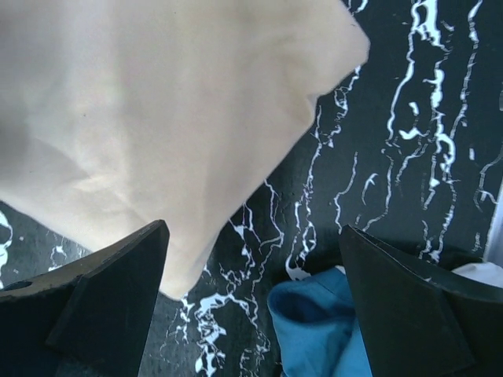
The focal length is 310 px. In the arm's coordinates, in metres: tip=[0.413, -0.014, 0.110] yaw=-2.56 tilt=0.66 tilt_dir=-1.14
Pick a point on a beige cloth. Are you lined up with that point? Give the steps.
Beige cloth: pixel (147, 110)
Where the gripper would land if lowered vertically: (238, 189)
Error right in the picture ≈ -0.058 m
Error up in the picture ≈ 0.061 m
Picture right, in the arm's axes = (cos(yaw), sin(yaw)) = (cos(-2.56), sin(-2.56)) = (-0.836, -0.549)
Picture up, in the arm's axes = (-sin(yaw), cos(yaw)) = (0.549, -0.836)
Move = error right × picture right + error up × picture up = -0.058 × (-0.836, -0.549) + 0.061 × (0.549, -0.836) = (0.082, -0.019) m
Goal = tip + move = (0.413, -0.014) + (0.082, -0.019) = (0.495, -0.033) m
Length of the move = √(0.082² + (-0.019)²) = 0.084 m
Lined up (within 0.02 m)? 0.084 ≥ 0.02, so no
